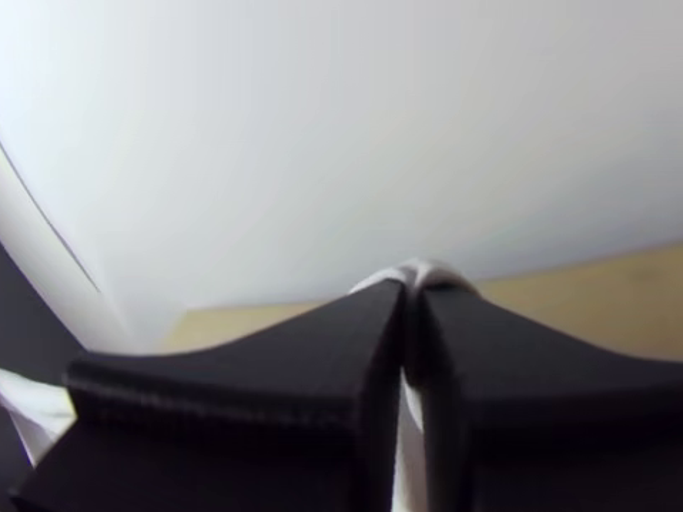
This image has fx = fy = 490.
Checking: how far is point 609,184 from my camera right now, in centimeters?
The depth is 52.4 cm.
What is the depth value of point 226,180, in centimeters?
Point 226,180 sits about 76.5 cm away.
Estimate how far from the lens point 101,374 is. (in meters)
0.044 m or so.
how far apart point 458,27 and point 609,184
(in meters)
Best guess: 0.264 m.
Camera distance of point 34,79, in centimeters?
Close to 83.2 cm.
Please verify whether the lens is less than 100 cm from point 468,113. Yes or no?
Yes
